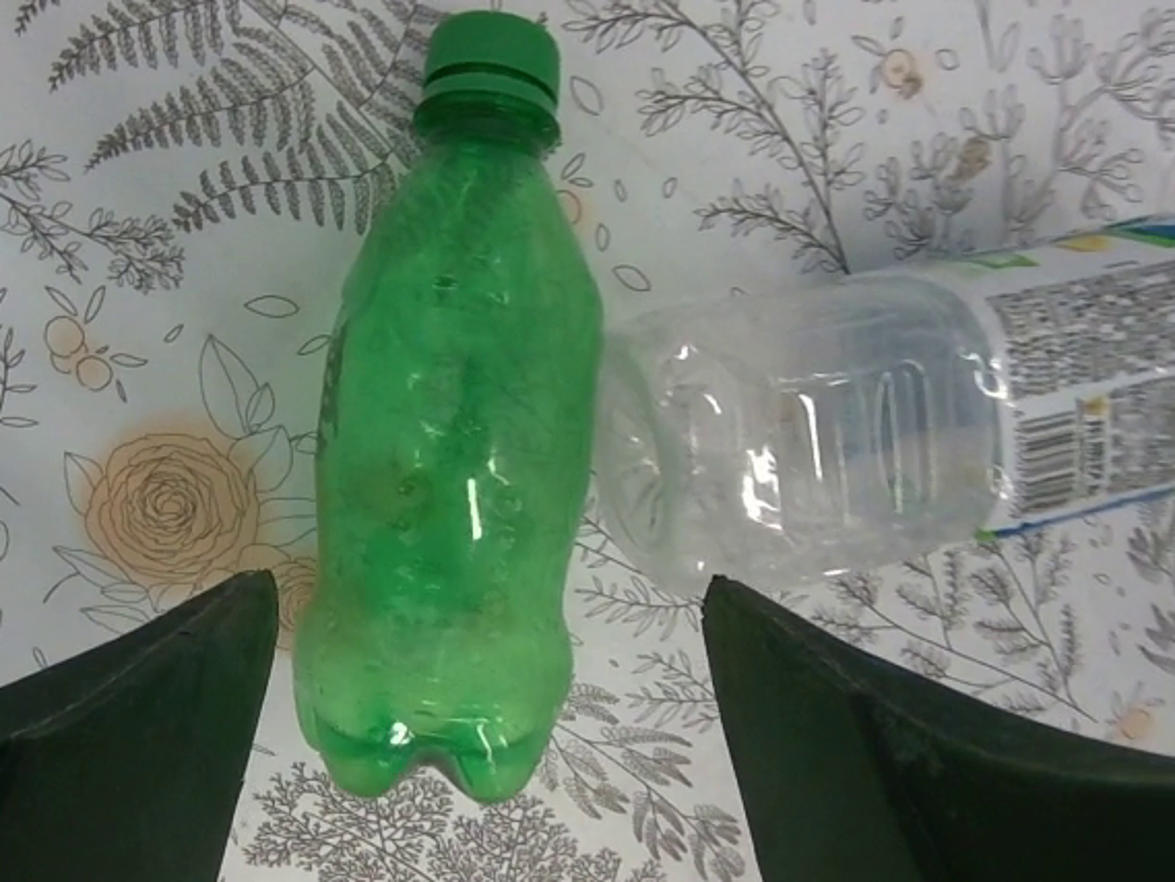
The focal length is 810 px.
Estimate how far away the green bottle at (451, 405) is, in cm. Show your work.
Actual span ≈ 5.5 cm
Edge pixels: (324, 394), (591, 418)
Span in pixels = √((591 − 324)² + (418 − 394)²) = 268 px
Distance from the camera = focal length × actual span / span in pixels = 810 × 5.5 / 268 = 16.6 cm
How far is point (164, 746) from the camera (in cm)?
10.3
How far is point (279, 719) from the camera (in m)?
0.223
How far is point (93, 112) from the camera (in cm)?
18.4
